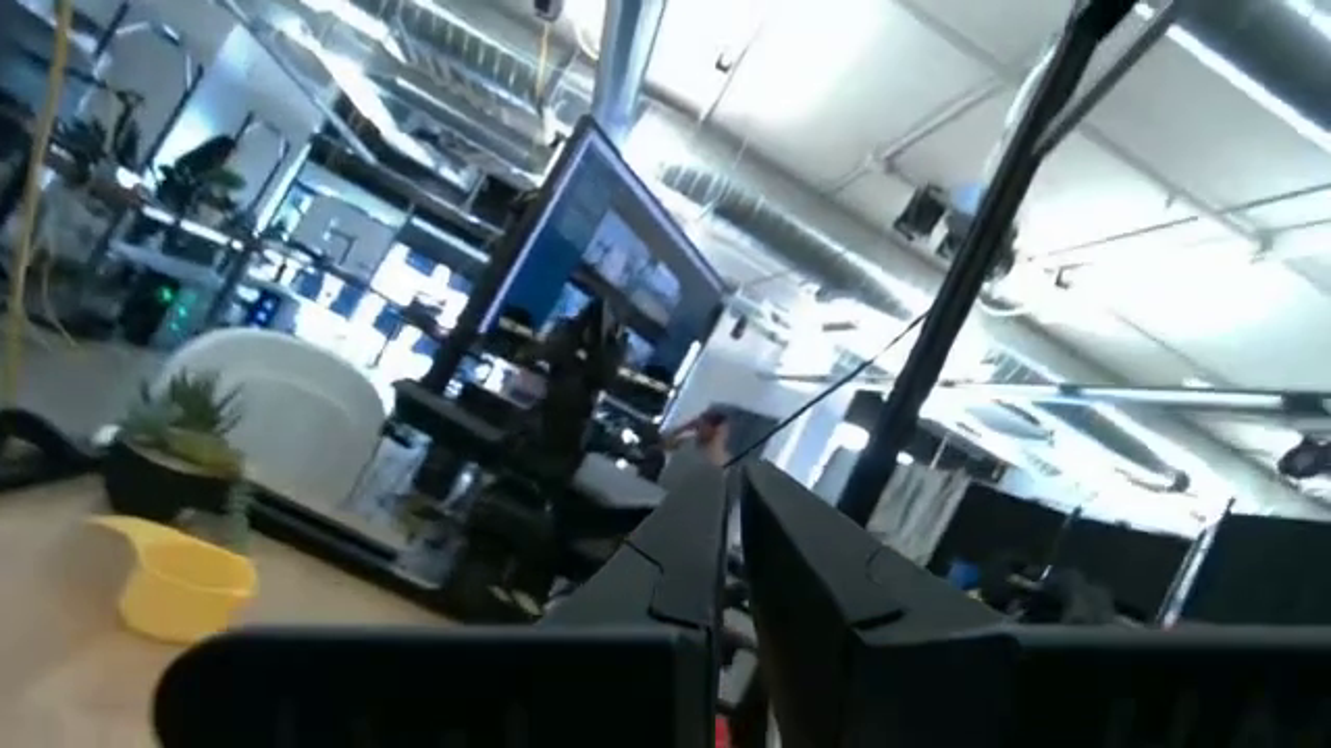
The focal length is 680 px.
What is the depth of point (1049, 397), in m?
5.107
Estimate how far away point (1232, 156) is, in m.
3.135
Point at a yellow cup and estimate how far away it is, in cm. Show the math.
Position in the image: (192, 584)
Edges: (143, 632), (181, 533)
Size in the image = sqrt((181 - 143)^2 + (632 - 533)^2) = 106 px
Physical size: about 7.7 cm
Depth = focal length * physical size / size in the image = 680 * 7.7 / 106 = 49.4 cm
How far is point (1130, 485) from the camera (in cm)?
509.9
